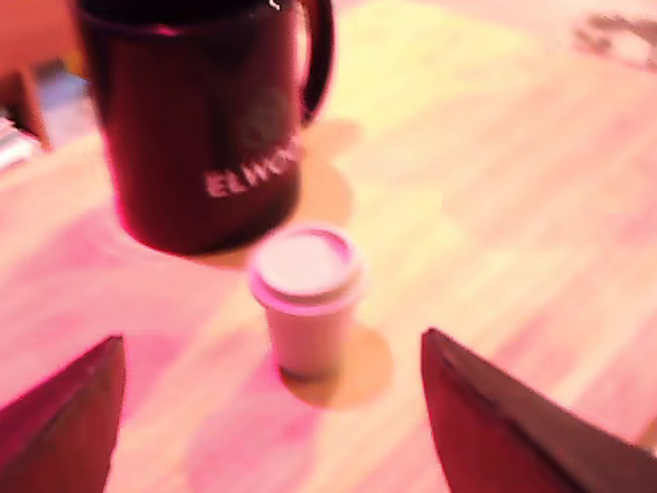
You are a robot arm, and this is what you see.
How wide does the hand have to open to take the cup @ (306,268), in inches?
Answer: 1.1 inches.
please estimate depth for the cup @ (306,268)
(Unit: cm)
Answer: 21.4 centimetres.
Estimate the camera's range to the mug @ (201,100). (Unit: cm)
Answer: 24.5 centimetres.
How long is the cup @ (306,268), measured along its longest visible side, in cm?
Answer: 4.8 centimetres.
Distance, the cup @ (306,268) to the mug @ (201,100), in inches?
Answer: 2.8 inches.
